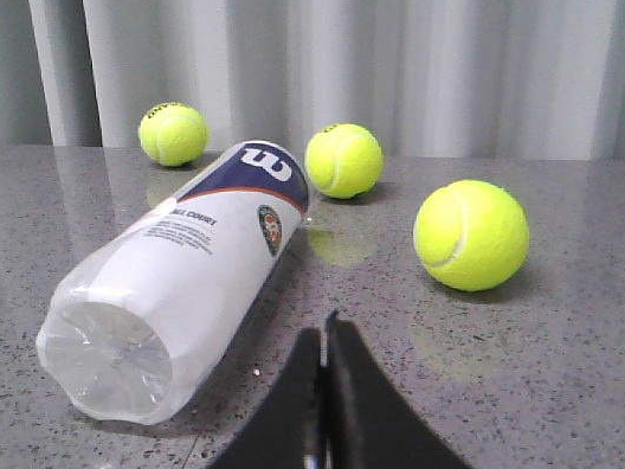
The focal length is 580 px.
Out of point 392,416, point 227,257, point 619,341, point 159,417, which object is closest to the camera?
point 392,416

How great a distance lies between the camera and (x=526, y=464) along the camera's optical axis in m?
0.227

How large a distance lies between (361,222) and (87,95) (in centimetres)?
42.0

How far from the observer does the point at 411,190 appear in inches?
21.02

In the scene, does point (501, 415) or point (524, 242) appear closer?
point (501, 415)

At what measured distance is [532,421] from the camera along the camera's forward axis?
9.80 inches

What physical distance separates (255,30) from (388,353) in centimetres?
45.1

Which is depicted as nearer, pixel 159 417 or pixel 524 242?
pixel 159 417

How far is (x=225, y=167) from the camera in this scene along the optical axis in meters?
0.354

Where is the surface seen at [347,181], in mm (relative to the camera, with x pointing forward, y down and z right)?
(486, -44, 29)

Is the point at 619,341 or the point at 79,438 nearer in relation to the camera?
the point at 79,438

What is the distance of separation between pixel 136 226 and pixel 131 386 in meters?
0.074

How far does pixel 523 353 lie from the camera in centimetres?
29.3

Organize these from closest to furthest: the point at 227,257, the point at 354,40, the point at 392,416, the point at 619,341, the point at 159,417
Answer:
the point at 392,416, the point at 159,417, the point at 227,257, the point at 619,341, the point at 354,40

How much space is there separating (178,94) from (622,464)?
0.590 m

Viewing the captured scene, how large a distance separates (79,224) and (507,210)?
1.059 ft

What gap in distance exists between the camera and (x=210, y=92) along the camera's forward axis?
2.156 ft

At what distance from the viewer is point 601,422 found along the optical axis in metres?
0.248

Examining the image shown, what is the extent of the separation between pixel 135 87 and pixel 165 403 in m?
0.521

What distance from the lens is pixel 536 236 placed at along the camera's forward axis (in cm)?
42.9

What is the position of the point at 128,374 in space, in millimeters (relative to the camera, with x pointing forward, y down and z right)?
(240, 56, -74)

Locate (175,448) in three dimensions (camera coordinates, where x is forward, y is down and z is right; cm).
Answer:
(24.0, 8.6, -5.5)

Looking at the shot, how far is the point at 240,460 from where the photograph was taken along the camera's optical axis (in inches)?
2.83
